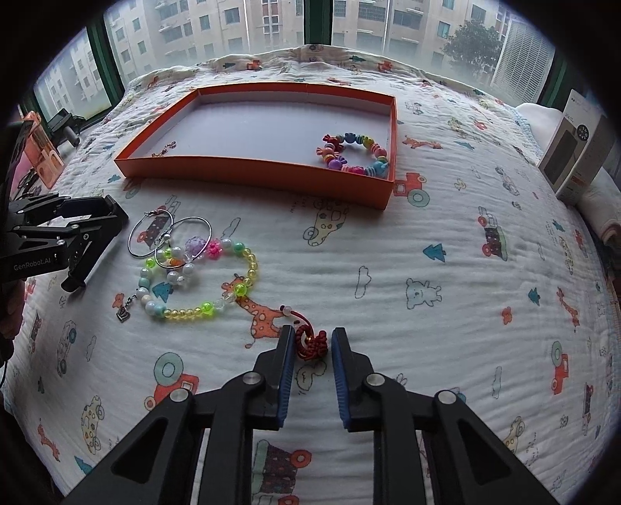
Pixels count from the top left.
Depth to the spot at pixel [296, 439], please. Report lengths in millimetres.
Around 100mm
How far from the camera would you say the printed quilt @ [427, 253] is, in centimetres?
Around 15.5cm
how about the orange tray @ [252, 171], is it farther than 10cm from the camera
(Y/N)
Y
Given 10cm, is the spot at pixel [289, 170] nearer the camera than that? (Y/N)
N
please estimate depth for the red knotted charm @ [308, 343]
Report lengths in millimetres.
Around 123mm
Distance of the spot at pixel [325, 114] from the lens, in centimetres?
Around 24.8cm
